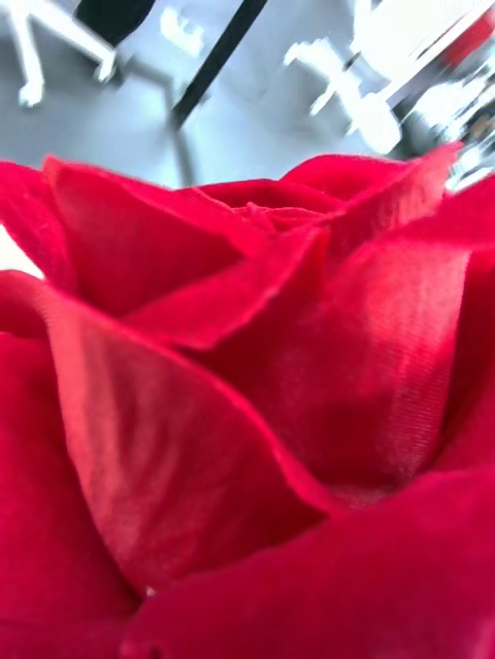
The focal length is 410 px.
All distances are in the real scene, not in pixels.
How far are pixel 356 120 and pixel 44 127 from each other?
97.95 inches

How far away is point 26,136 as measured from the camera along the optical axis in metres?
1.30

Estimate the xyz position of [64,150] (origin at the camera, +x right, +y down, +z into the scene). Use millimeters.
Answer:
(-620, -616, 1376)

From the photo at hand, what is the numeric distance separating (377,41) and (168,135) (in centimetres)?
155.4

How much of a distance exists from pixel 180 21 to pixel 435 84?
2.35m

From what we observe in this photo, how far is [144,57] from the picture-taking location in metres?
1.81

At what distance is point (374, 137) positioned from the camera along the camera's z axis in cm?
315.2

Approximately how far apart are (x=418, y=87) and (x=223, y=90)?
6.946 feet

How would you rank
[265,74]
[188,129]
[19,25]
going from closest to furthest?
1. [19,25]
2. [188,129]
3. [265,74]

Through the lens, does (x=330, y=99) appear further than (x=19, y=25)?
Yes

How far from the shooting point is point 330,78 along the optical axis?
2.92 metres

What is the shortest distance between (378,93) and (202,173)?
7.984 ft

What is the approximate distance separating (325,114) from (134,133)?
172.0 centimetres

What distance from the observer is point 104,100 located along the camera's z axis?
1.57 metres

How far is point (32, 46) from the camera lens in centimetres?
140.0

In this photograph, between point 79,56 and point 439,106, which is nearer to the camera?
point 79,56

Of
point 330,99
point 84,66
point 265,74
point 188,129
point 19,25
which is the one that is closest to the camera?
point 19,25

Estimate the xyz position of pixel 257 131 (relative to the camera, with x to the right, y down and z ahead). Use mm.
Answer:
(67, -1102, 2226)

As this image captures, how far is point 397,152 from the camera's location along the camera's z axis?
132.96 inches

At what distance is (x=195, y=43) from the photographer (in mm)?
2086

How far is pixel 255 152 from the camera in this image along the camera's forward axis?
213.4 centimetres

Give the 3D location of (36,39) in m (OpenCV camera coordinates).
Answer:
(-0.753, -1.052, 1.445)

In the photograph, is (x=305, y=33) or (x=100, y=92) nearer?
(x=100, y=92)
